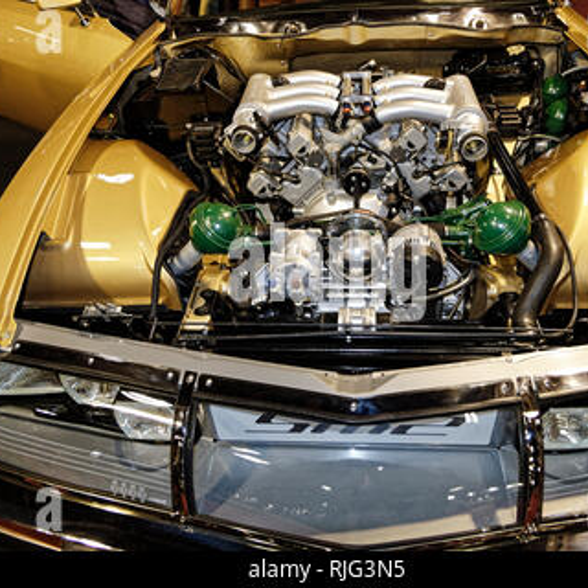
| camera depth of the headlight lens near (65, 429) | 1.7 m |
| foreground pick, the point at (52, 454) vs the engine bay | the point at (52, 454) |
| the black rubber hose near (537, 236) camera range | 1.8 m |
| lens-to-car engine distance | 1.9 m |
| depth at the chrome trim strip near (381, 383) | 1.5 m |
